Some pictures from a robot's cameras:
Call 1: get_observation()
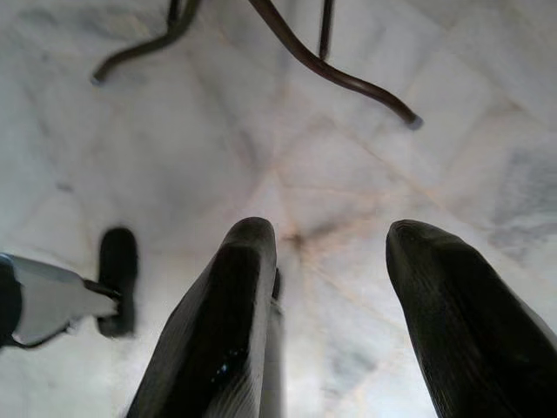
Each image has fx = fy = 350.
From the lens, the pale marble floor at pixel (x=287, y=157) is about 0.673 m away.
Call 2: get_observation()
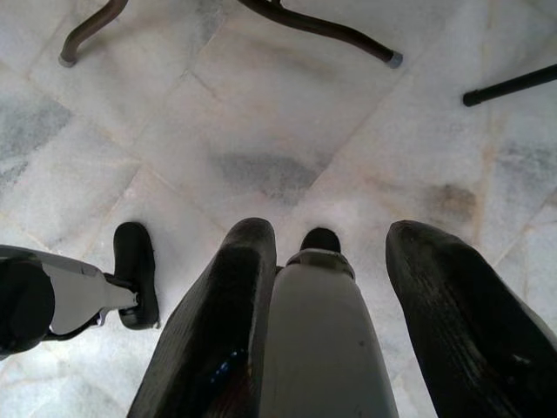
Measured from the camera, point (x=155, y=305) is 0.639 m away.
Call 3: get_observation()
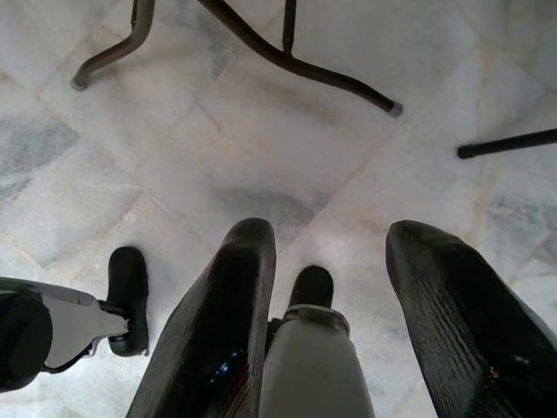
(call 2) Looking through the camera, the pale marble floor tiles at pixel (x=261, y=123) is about 0.636 m away.
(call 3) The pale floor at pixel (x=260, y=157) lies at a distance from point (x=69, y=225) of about 0.394 m.
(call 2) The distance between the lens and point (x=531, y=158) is 0.600 m.
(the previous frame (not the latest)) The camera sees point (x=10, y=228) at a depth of 0.685 m.
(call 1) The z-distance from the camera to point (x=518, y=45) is 0.809 m.
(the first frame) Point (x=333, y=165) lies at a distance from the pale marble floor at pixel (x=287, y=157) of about 0.089 m.
